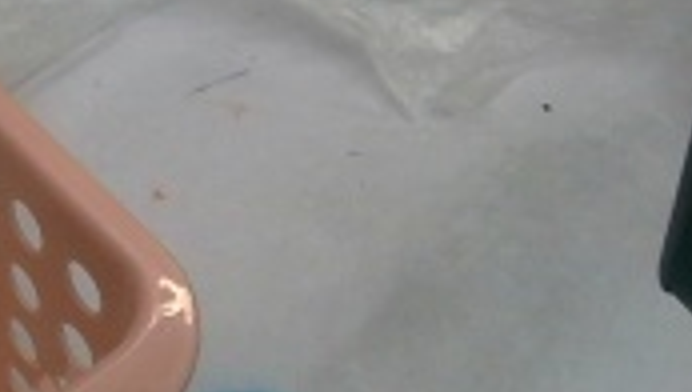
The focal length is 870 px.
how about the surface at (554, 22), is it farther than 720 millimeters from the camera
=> no
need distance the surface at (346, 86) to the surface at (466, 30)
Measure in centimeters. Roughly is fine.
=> About 6 centimeters.
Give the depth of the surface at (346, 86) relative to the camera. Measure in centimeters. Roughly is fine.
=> About 28 centimeters from the camera.
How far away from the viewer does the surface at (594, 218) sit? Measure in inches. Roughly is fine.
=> Looks like 11 inches.
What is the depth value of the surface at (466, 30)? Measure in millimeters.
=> I'd estimate 317 millimeters.
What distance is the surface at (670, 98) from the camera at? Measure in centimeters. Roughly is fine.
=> It's roughly 32 centimeters from the lens.
